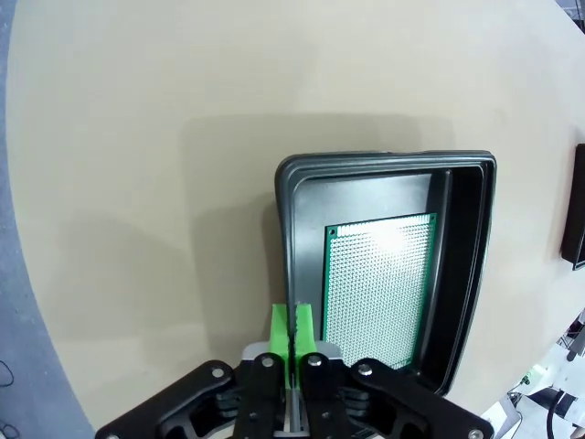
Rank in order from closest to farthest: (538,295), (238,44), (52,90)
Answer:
1. (52,90)
2. (238,44)
3. (538,295)

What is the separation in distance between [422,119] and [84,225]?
19.3cm

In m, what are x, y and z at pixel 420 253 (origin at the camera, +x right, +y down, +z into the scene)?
(0.080, 0.019, 0.195)

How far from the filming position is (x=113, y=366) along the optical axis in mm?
140

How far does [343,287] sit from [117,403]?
0.14 metres

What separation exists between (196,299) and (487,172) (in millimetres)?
174

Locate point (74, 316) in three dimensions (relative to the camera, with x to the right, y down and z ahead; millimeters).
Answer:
(-103, 44, 127)

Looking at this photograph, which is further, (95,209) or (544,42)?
(544,42)

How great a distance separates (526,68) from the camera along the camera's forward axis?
0.769 ft

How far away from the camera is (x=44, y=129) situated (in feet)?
0.34

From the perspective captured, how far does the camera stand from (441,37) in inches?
7.08

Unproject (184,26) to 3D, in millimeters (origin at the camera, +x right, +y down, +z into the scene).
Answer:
(-47, -86, 120)

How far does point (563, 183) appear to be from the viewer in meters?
0.32

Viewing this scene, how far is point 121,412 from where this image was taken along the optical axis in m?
0.15

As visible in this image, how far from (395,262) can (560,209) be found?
0.32m

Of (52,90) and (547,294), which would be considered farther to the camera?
(547,294)

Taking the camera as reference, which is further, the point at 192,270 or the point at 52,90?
the point at 192,270

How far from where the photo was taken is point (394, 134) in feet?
0.59

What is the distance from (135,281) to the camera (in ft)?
0.45

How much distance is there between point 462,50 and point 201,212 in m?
0.21

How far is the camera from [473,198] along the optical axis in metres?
0.18

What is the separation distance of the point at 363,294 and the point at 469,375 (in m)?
0.23

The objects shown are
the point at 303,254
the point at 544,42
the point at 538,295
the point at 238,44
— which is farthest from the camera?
the point at 538,295
